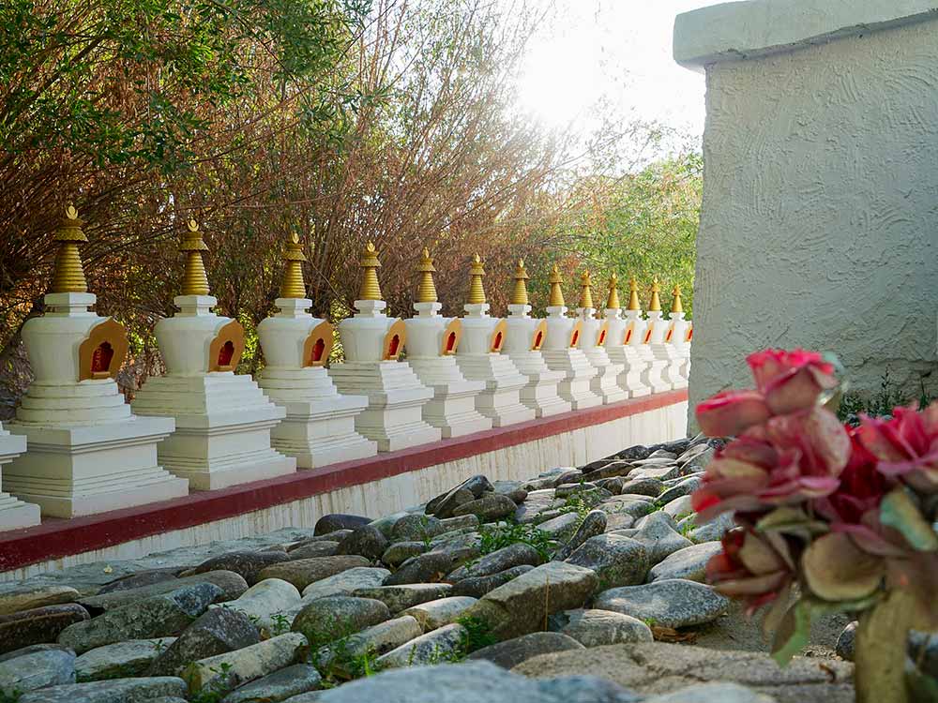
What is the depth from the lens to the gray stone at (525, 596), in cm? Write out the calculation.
Edge pixels: (487, 630), (594, 572)
Real size parallel to the image plane ≈ 31.9 cm
Size in pixels = √((594 − 487)² + (630 − 572)²) = 122 px
Focal length ≈ 1030 px
Distance = focal length × real size ÷ size in pixels = 1030 × 31.9 ÷ 122 = 269.3 cm
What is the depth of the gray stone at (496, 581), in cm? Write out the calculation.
Edge pixels: (451, 587), (532, 568)
Real size parallel to the image plane ≈ 24.6 cm
Size in pixels = √((532 − 451)² + (587 − 568)²) = 83 px
Distance = focal length × real size ÷ size in pixels = 1030 × 24.6 ÷ 83 = 305.3 cm
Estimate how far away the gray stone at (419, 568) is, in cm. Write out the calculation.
Edge pixels: (392, 572), (453, 566)
Real size parallel to the image plane ≈ 21.0 cm
Size in pixels = √((453 − 392)² + (572 − 566)²) = 61 px
Distance = focal length × real size ÷ size in pixels = 1030 × 21.0 ÷ 61 = 354.6 cm
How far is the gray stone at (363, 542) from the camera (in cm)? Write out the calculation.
Edge pixels: (338, 544), (388, 544)
Real size parallel to the image plane ≈ 20.1 cm
Size in pixels = 388 − 338 = 50 px
Distance = focal length × real size ÷ size in pixels = 1030 × 20.1 ÷ 50 = 414.1 cm
